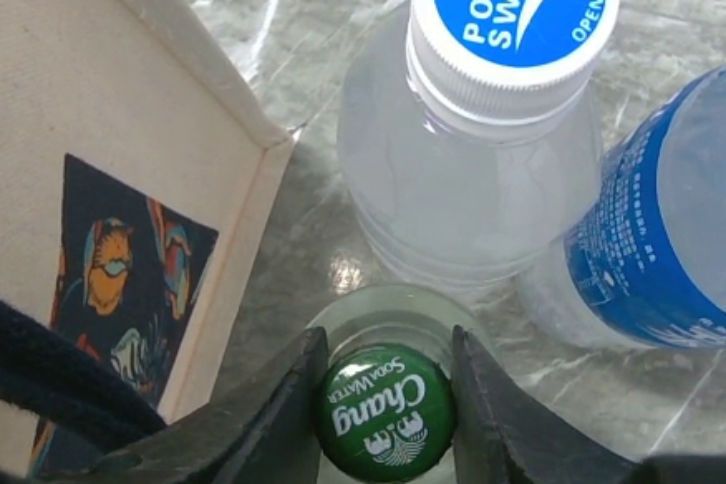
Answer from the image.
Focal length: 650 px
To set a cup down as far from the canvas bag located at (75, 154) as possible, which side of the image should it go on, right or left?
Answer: right
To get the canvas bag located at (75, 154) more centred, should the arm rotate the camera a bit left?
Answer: yes
